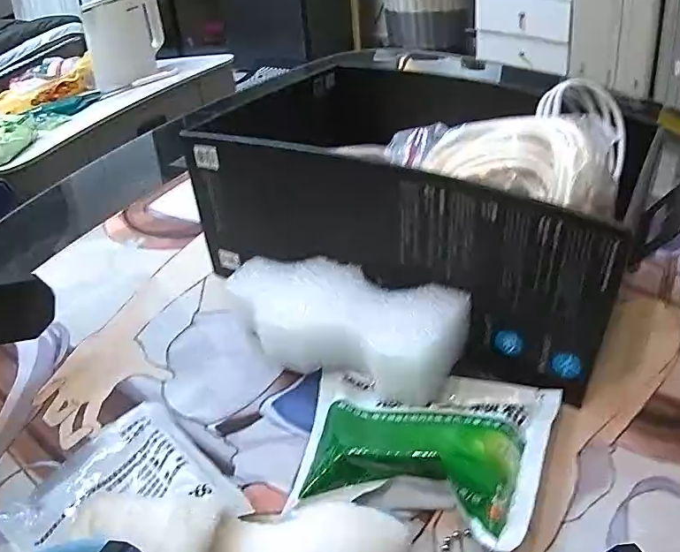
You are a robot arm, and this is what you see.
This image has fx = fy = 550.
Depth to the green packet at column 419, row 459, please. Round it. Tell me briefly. Estimated at 0.14 m.
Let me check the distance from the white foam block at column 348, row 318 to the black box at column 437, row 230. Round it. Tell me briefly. Looks like 0.04 m.
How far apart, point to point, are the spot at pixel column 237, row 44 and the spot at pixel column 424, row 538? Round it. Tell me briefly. My estimate is 2.69 m.
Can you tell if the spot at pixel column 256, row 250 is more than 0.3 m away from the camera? no
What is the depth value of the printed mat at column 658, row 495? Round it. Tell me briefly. I'd say 0.14 m.
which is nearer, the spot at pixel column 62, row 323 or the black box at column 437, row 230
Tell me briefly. It's the black box at column 437, row 230.
